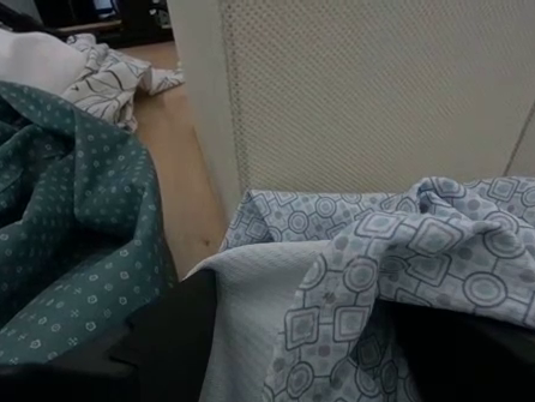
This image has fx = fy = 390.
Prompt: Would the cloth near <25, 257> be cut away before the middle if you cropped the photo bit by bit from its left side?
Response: yes

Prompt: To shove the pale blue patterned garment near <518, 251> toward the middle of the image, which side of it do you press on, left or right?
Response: right

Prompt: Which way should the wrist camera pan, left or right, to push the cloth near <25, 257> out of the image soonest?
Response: right

